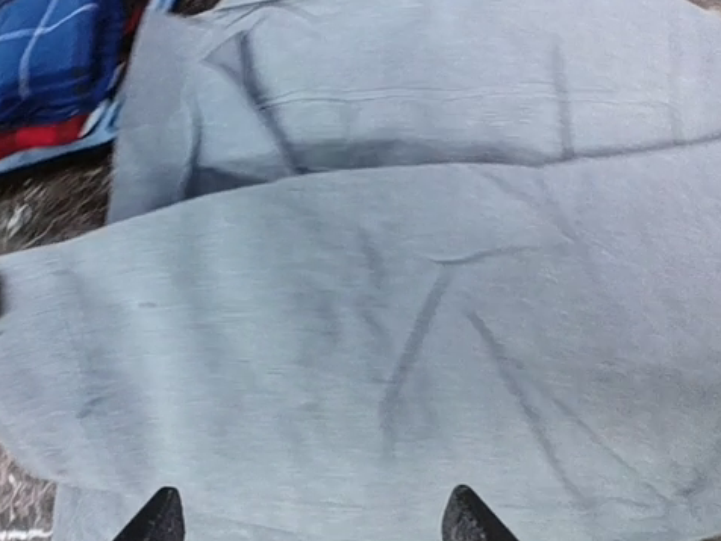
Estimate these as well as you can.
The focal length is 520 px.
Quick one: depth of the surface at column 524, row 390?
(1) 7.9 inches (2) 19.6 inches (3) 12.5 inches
1
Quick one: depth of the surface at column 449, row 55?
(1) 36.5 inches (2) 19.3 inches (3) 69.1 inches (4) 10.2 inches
4
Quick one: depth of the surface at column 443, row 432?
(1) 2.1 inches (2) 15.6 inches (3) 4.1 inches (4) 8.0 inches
4
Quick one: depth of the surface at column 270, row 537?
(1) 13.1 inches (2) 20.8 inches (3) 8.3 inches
3
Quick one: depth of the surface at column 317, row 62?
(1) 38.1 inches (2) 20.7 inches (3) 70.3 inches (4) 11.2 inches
4
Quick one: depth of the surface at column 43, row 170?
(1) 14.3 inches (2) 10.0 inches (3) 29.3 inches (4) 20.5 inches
1
